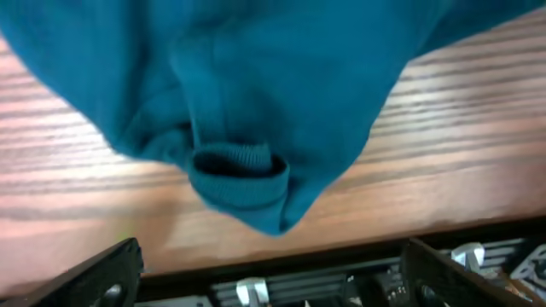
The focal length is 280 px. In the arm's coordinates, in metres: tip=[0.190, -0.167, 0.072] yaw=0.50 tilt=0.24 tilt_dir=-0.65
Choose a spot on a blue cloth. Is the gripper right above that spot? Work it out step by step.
Blue cloth: pixel (232, 89)
Going straight down, the gripper lands at: (261, 156)
Offset right in the image ≈ -0.013 m
Offset up in the image ≈ 0.025 m
Image right, in the arm's axes = (cos(yaw), sin(yaw)) = (cos(0.50), sin(0.50)) = (0.878, 0.479)
Image up, in the arm's axes = (-sin(yaw), cos(yaw)) = (-0.479, 0.878)
Move = offset right × image right + offset up × image up = -0.013 × (0.878, 0.479) + 0.025 × (-0.479, 0.878) = (-0.023, 0.016) m
New position = tip + move = (0.190, -0.167) + (-0.023, 0.016) = (0.167, -0.151) m
Distance to move = √((-0.023)² + 0.016²) = 0.028 m
Lined up (within 0.02 m)? 0.028 ≥ 0.02, so no
